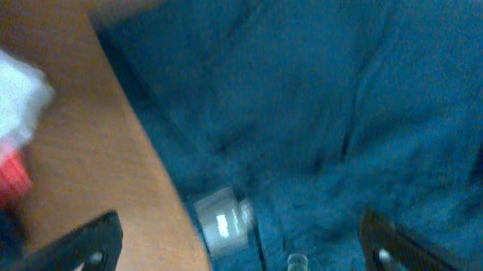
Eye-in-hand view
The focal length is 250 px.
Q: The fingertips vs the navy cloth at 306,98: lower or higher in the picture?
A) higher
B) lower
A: B)
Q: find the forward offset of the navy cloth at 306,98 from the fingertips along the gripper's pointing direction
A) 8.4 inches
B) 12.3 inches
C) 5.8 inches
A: C)
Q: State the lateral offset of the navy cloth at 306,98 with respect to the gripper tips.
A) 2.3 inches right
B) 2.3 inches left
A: A)
